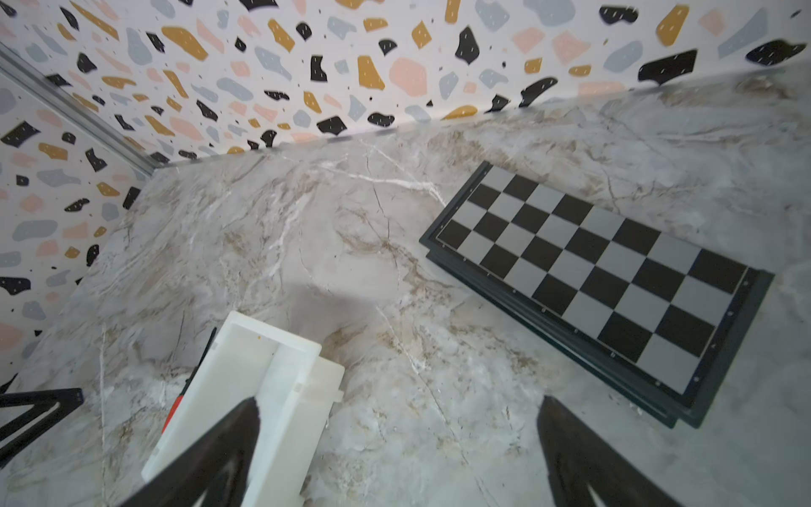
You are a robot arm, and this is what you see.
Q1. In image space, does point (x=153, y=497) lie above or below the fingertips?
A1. below

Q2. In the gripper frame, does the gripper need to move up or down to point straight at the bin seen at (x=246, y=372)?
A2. down

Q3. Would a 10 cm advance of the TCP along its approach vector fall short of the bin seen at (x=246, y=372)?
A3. yes

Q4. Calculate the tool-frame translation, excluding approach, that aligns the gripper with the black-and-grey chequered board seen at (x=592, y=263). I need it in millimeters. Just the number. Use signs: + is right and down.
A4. (168, 32)

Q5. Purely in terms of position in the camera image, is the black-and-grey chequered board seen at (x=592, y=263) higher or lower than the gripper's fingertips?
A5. higher

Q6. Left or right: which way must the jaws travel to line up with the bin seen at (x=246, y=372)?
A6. left

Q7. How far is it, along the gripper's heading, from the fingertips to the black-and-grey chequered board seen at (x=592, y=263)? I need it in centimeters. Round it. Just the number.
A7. 16

